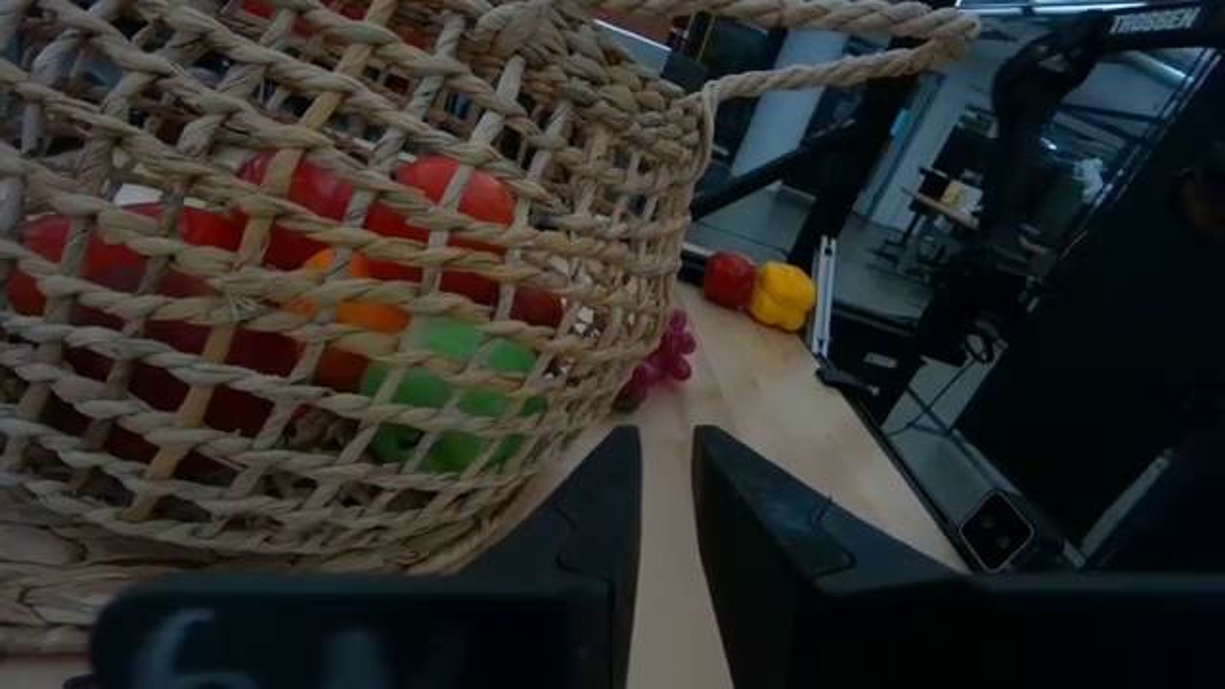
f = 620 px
Camera distance of the basket @ (198,458)? (in cm) -> 20.3 cm
Width across the yellow pepper @ (785,289), please. (in cm) -> 6.8 cm
Range to the yellow pepper @ (785,289)? (in cm) -> 70.9 cm
